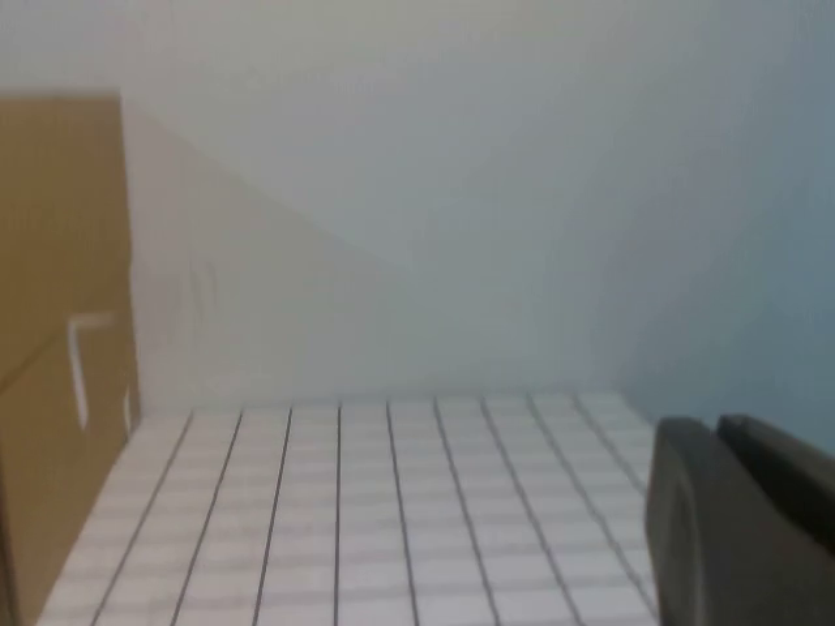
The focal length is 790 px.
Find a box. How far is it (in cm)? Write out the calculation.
Location: (56, 324)
Edges: (70, 97), (70, 552)
Size in pixels = 552 - 97 = 455 px
Real size ≈ 32.6 cm
Distance from the camera = focal length · real size / size in pixels = 790 · 32.6 / 455 = 56.6 cm
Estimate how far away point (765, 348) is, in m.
0.86
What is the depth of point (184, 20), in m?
0.71
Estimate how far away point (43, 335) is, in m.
0.52
